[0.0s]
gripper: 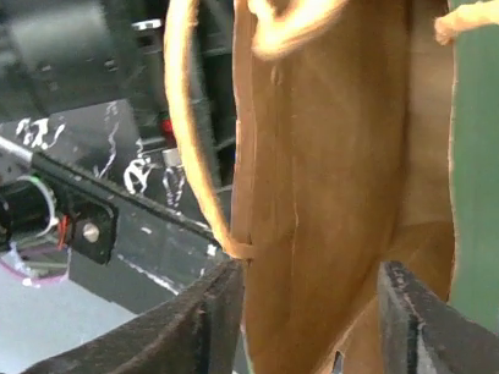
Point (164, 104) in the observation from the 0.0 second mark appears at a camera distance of 0.224 m.
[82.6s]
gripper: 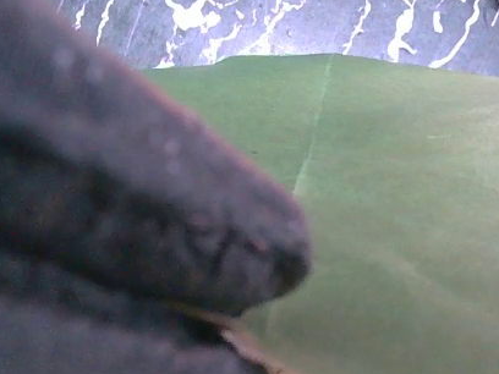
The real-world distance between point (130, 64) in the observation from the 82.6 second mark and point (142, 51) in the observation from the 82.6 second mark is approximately 0.010 m.
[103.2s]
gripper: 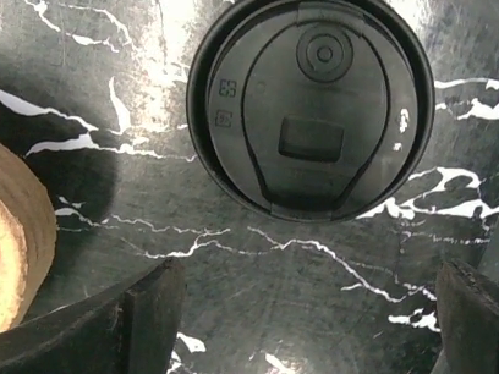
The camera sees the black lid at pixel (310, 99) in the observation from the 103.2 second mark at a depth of 0.177 m.
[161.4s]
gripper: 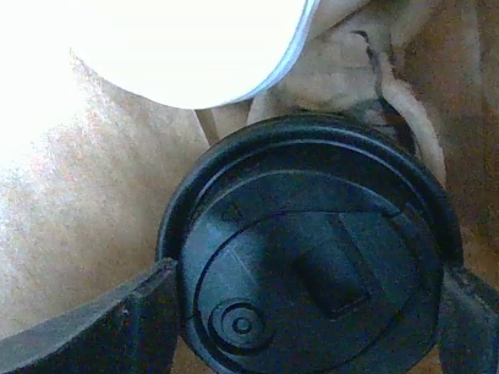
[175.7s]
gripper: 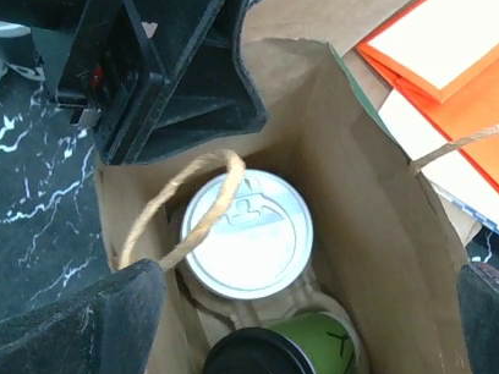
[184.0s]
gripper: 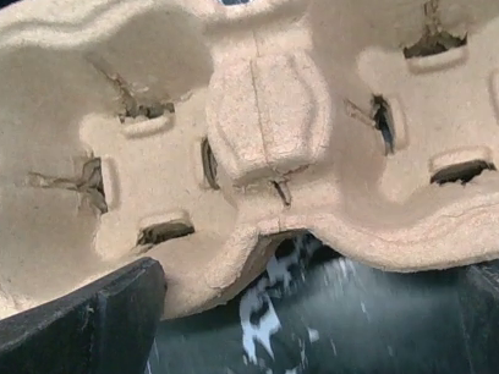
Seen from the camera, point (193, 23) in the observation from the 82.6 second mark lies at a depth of 0.308 m.
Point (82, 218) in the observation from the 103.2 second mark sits 0.259 m from the camera.
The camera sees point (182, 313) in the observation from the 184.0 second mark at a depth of 0.155 m.
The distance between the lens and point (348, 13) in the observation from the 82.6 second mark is 0.303 m.
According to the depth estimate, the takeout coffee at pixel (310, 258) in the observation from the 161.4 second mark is 0.137 m from the camera.
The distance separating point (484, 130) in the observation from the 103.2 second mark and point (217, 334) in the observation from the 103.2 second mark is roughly 0.169 m.
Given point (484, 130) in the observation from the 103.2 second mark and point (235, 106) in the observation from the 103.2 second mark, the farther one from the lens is point (484, 130) in the observation from the 103.2 second mark.
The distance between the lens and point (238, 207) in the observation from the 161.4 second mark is 0.135 m.
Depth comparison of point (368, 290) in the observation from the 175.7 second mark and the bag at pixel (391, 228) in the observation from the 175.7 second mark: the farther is point (368, 290) in the observation from the 175.7 second mark.
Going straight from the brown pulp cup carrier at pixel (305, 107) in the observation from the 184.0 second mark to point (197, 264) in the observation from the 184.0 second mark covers 0.054 m.
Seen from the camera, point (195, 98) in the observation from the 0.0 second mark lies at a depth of 0.204 m.
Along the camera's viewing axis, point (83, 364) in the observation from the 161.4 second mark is 0.091 m out.
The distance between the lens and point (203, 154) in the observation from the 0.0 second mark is 0.217 m.
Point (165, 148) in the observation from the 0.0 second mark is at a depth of 0.235 m.
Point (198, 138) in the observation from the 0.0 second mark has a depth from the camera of 0.212 m.
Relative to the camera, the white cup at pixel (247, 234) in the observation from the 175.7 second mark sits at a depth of 0.360 m.
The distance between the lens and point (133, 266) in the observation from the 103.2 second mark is 0.267 m.
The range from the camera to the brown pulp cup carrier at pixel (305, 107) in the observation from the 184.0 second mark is 0.129 m.
